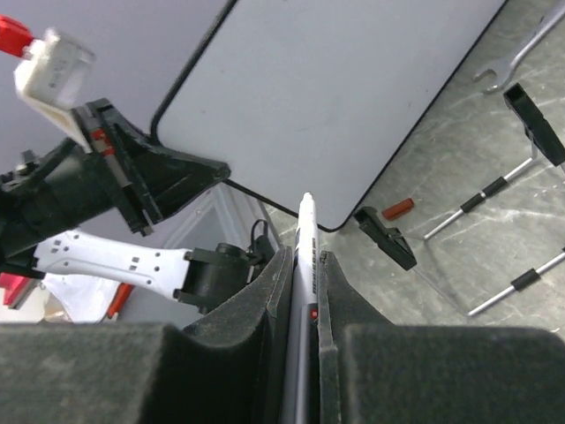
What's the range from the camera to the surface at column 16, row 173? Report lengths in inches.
The depth is 12.2 inches.
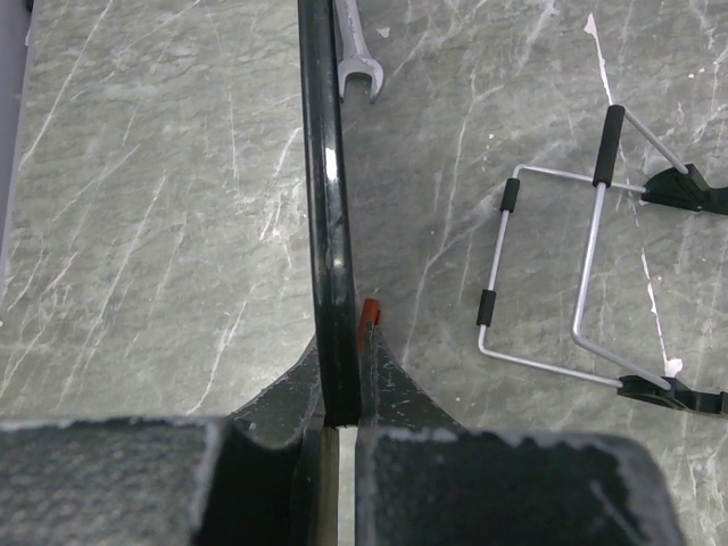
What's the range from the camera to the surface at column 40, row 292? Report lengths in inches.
The depth is 15.7 inches.
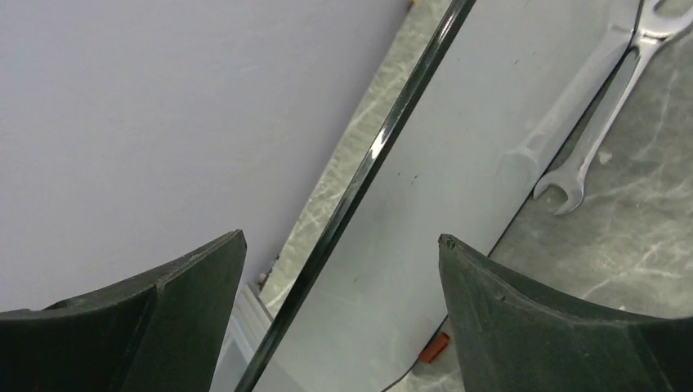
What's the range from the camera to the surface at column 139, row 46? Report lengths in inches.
The depth is 14.7 inches.
